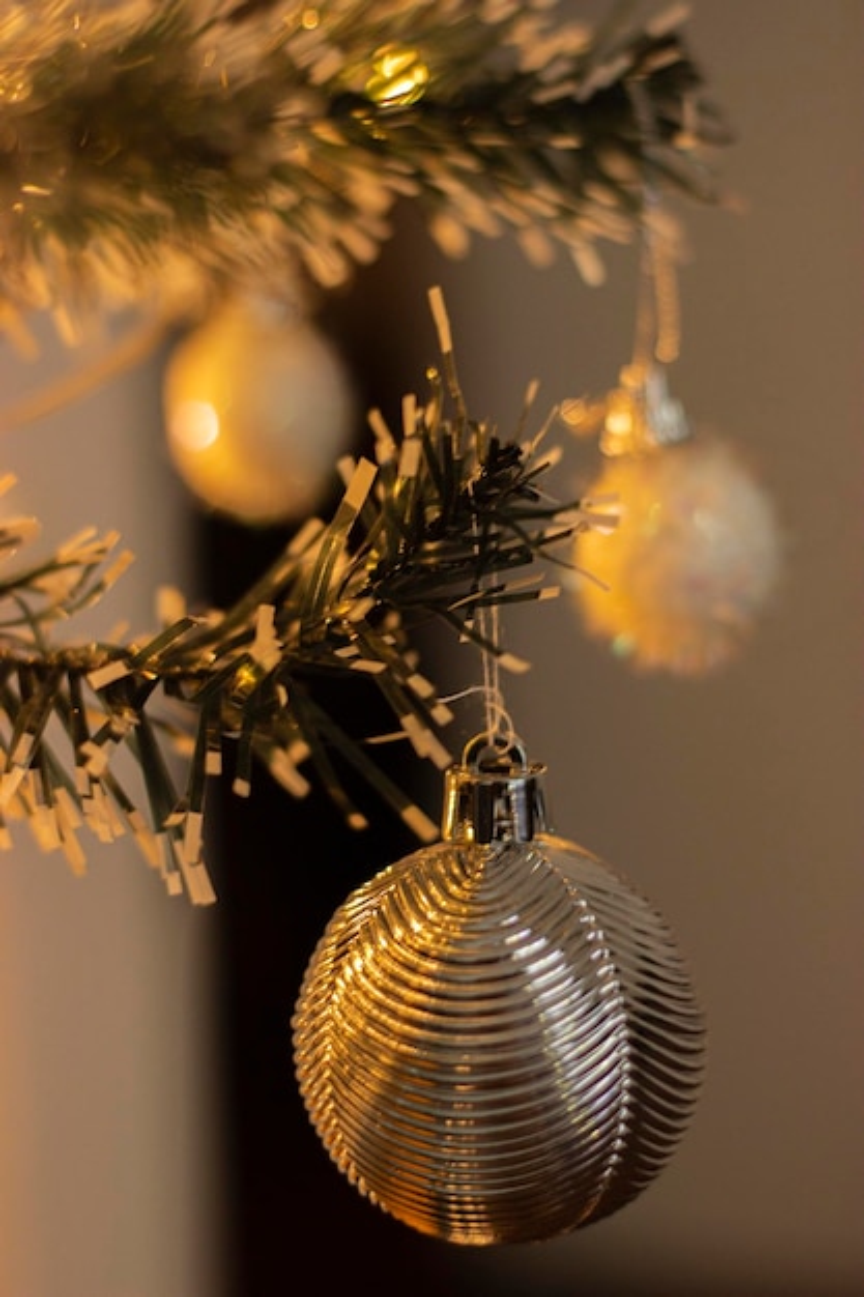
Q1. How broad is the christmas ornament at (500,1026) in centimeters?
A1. It's about 5.7 cm across.

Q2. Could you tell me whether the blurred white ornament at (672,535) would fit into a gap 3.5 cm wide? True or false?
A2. False

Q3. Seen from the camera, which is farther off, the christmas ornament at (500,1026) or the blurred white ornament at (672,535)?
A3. The blurred white ornament lies farther out.

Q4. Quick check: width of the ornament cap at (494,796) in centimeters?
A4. roughly 1.5 cm

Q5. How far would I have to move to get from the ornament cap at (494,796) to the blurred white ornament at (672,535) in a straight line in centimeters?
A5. They're about 18.5 cm apart.

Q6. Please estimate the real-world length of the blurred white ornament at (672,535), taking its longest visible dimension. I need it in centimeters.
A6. close to 7.0 cm

